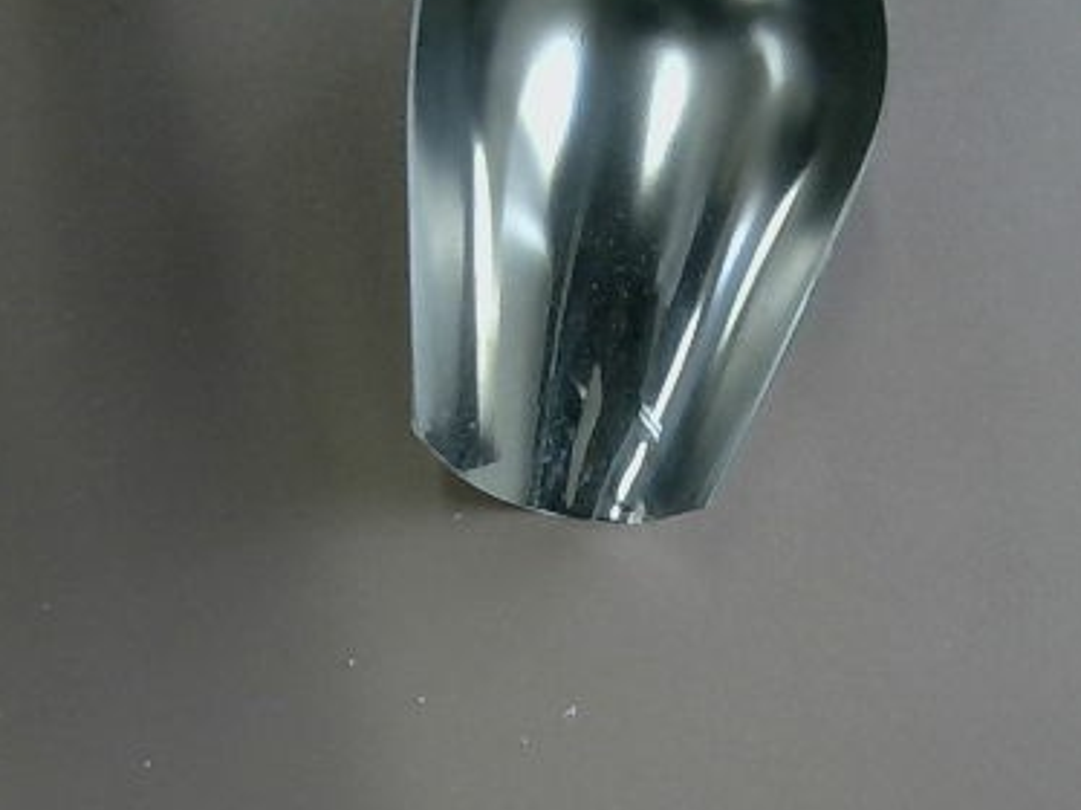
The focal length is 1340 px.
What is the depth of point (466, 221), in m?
0.28
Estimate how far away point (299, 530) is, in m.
0.32
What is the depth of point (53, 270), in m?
0.31
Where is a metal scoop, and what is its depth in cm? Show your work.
Position in the image: (648, 79)
Endpoints: (411, 203), (845, 203)
Span in the image = 845 − 411 = 434 px
True span ≈ 9.1 cm
Distance from the camera = focal length × true span / span in the image = 1340 × 9.1 / 434 = 28.1 cm
